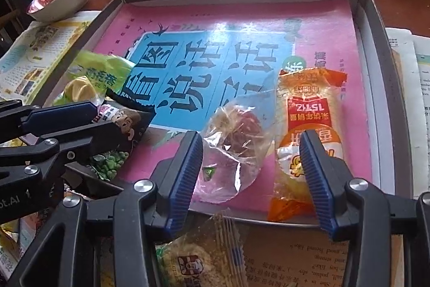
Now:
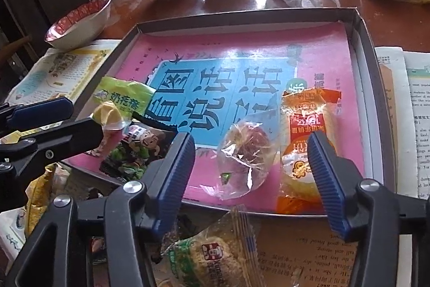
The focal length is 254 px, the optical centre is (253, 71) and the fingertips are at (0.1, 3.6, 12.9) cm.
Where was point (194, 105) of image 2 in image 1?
[177, 83]
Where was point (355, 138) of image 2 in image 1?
[362, 129]
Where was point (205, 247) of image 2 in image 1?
[182, 260]
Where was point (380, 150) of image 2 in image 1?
[390, 144]
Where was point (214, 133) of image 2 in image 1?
[197, 116]
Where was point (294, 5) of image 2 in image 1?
out of view
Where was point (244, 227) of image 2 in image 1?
[229, 236]
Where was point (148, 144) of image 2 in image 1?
[121, 127]
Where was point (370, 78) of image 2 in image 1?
[379, 61]
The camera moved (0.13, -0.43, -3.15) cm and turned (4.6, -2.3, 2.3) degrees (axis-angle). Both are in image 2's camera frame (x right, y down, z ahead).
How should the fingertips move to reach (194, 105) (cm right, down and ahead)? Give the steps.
In image 1: (177, 83)
Lens distortion: small
Corrected for the turn = (177, 83) rotated by (-4.6, 2.3, -2.3) degrees = (188, 106)
Parallax in x = 188 − 194 = -6 px, too small to triangulate
Depth ≈ 24.3 cm
Right of the camera ≈ -5.7 cm
Down from the camera ≈ 3.4 cm
Offset = (right, down, depth) − fingertips = (-5.7, 3.4, 24.3) − (0.1, 3.6, 12.9) = (-5.8, -0.2, 11.4) cm
Between the fingers? no
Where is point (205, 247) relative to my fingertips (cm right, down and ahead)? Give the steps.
In image 1: (182, 260)
Lens distortion: too large to triangulate
Depth ≈ 11.4 cm
Right of the camera ≈ -2.6 cm
Down from the camera ≈ 9.7 cm
Offset = (right, down, depth) − fingertips = (-2.6, 9.7, 11.4) − (0.1, 3.6, 12.9) = (-2.7, 6.1, -1.5) cm
Between the fingers? no
